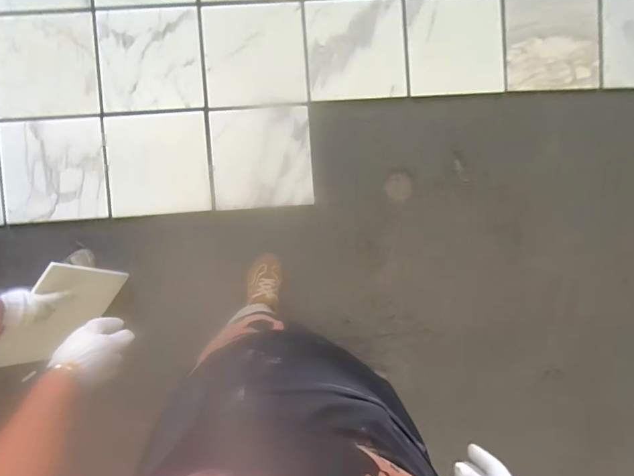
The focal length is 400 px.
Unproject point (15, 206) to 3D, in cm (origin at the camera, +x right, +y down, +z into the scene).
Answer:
(-86.3, -9.1, 110.2)

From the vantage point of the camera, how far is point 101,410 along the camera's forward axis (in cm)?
105.6

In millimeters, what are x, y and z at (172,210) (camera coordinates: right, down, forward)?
(-438, -81, 1195)

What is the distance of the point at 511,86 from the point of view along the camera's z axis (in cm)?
130.5

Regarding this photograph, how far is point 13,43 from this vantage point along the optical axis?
1.101m

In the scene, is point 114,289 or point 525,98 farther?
point 525,98

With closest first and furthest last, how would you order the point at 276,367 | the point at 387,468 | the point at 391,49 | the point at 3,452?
the point at 387,468
the point at 3,452
the point at 276,367
the point at 391,49

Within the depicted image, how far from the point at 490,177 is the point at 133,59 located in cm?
115.0

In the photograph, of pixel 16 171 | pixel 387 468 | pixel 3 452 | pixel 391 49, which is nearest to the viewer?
pixel 387 468

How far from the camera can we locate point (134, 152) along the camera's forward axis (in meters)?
1.156

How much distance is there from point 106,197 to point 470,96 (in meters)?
1.146

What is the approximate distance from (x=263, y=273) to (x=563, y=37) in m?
1.155

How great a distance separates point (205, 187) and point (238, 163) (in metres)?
0.124

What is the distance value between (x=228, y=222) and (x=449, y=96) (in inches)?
30.77

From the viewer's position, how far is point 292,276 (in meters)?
1.319

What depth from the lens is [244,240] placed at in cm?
125.5

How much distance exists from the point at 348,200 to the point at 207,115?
1.661ft

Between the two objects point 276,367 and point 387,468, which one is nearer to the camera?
point 387,468

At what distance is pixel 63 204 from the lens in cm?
113.2

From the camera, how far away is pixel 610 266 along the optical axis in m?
1.652

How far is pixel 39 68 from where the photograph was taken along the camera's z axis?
43.64 inches

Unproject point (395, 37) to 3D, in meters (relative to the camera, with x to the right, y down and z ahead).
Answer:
(0.234, -0.603, 1.262)

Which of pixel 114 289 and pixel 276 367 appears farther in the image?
pixel 114 289
